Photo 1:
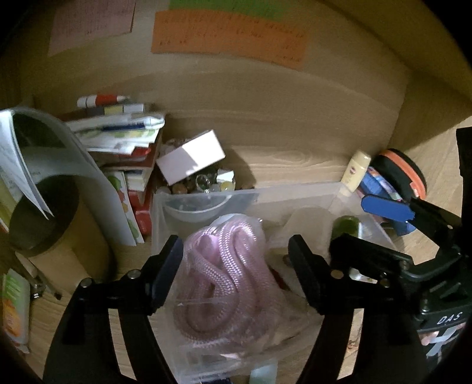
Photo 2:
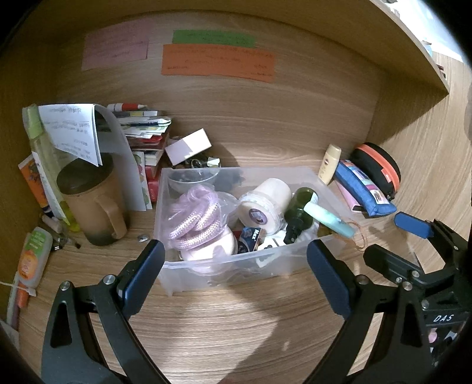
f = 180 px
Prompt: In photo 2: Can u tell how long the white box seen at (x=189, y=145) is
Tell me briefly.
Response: It comes to about 72 mm.

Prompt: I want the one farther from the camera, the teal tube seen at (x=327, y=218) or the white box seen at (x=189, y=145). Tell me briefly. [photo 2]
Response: That would be the white box.

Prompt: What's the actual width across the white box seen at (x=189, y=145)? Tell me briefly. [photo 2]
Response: I'd say 34 mm.

